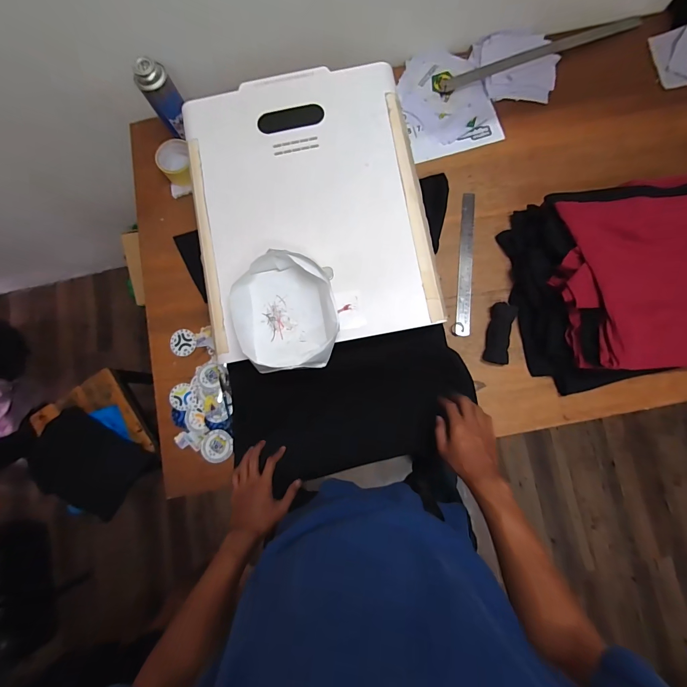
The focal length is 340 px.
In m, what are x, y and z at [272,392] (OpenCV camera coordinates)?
(-0.152, 0.105, 0.720)

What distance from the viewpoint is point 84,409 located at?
97.8 cm

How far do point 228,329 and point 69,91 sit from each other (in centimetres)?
144.9

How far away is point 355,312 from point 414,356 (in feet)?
0.750

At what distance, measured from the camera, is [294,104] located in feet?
2.054

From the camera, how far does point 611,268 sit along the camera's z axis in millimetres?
592

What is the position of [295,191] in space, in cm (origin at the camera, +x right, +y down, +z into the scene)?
(-8.7, -27.4, 60.8)

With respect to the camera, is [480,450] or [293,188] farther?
[293,188]

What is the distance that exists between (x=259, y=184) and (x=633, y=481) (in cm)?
177.2

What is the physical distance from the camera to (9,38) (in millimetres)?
1062

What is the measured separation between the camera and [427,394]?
72.7 cm

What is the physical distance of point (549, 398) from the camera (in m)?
0.689

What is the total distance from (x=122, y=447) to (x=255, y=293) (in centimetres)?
86.8

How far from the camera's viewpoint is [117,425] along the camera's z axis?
0.987 metres

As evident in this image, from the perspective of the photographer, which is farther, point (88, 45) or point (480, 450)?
point (88, 45)

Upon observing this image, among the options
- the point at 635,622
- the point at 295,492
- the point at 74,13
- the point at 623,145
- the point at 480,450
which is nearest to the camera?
the point at 480,450

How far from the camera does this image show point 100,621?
4.780ft

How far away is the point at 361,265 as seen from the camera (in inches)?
22.95

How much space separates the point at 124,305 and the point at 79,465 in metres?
0.852

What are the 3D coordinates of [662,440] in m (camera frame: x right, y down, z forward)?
(1.309, 0.397, 1.385)

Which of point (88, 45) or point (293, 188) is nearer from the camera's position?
point (293, 188)

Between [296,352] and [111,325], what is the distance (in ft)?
4.733

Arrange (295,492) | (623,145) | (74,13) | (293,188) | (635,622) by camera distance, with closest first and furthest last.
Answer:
(293,188)
(295,492)
(623,145)
(74,13)
(635,622)
